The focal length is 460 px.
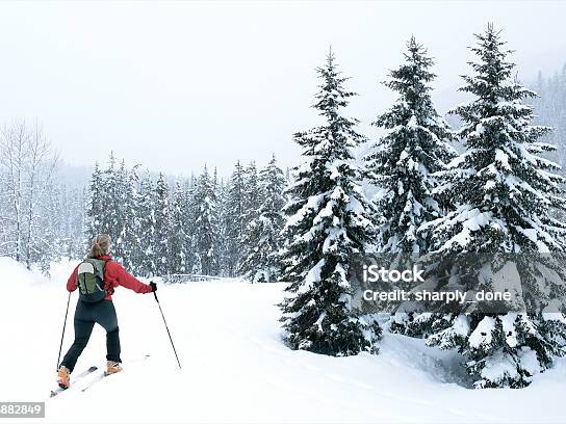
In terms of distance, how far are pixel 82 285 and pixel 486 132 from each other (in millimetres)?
12023

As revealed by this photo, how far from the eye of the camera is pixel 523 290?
13.5 m

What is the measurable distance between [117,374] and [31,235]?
97.0ft

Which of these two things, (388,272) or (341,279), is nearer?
(341,279)

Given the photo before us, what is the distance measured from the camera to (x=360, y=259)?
15413mm

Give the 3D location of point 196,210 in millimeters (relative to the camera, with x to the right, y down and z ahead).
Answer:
(-10619, -190, 56475)

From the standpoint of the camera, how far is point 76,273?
311 inches

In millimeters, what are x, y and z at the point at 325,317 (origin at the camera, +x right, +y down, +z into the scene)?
(1361, 3409, 14809)

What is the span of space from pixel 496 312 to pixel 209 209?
143 ft

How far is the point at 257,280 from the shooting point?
123ft

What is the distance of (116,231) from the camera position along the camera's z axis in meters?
53.2

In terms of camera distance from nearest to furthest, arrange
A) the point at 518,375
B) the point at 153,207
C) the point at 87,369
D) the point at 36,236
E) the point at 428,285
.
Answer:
the point at 87,369
the point at 518,375
the point at 428,285
the point at 36,236
the point at 153,207

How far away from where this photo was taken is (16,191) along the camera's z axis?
108ft

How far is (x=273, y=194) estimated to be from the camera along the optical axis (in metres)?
38.7

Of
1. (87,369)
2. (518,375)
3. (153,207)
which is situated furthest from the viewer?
(153,207)

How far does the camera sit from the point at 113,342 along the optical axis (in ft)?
26.5

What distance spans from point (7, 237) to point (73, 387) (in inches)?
1363

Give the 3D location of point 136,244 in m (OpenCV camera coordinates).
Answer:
(-17.09, 3.83, 54.15)

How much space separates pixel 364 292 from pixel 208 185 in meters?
41.7

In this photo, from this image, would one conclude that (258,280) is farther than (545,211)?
Yes

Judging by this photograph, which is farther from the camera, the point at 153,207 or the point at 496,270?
the point at 153,207

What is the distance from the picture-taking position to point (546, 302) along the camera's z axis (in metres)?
13.5

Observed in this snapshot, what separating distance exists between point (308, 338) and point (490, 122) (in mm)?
8725
